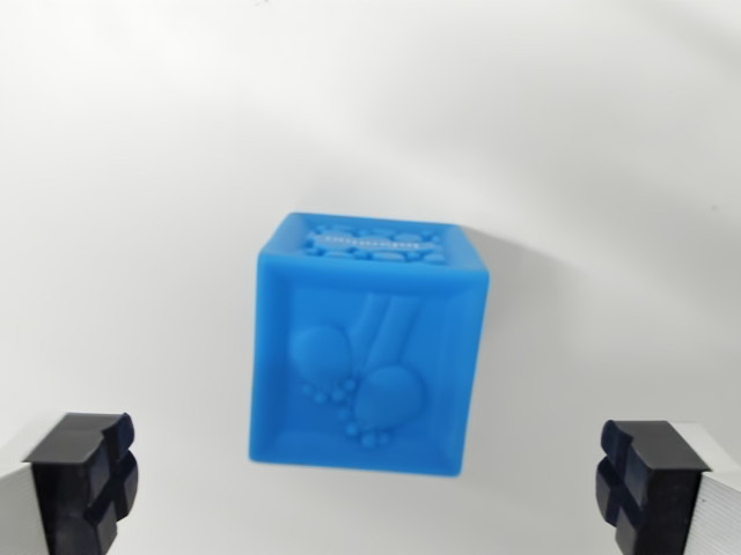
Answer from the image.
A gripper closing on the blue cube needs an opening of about 5.4cm.
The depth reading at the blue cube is 14.3cm.
